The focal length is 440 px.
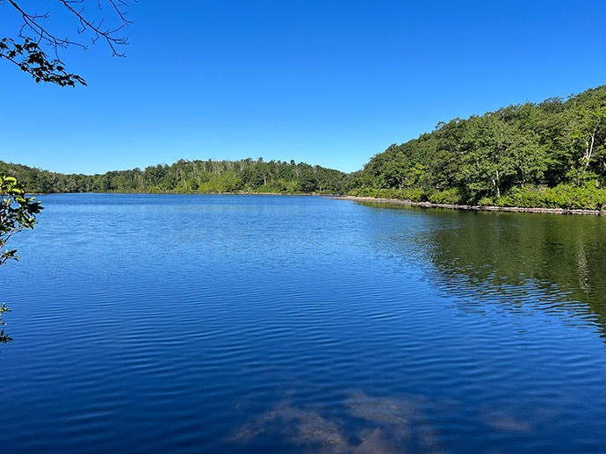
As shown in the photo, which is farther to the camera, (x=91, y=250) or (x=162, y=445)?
(x=91, y=250)

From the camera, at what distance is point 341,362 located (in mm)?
11033

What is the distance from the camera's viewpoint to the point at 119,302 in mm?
16921

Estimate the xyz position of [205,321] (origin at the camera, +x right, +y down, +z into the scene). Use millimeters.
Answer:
(-3164, 3099, 14400)

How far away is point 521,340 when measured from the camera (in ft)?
41.6

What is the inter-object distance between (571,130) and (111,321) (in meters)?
78.9

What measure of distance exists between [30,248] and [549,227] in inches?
1801

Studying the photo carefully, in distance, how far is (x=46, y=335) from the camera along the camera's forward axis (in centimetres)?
1326

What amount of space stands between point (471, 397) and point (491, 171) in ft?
256

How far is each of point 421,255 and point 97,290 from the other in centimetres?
1899

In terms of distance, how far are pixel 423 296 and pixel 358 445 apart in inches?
456

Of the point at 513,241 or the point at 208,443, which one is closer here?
the point at 208,443

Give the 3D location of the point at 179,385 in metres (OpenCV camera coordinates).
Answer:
(-2.70, 3.48, 9.64)

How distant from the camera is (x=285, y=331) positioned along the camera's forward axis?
13.5m

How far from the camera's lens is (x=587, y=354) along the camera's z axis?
11.5 m

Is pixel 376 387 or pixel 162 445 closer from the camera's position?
pixel 162 445

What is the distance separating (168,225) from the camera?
172 ft

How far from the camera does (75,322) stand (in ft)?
47.3

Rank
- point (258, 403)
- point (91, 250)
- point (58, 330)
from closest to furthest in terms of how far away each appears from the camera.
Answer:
point (258, 403), point (58, 330), point (91, 250)

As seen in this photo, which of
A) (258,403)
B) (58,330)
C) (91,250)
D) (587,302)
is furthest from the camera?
(91,250)

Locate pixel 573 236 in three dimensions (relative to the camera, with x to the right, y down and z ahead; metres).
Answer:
(22.00, 0.81, 36.15)

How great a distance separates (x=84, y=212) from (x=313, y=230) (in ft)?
159

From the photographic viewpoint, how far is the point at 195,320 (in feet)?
47.9
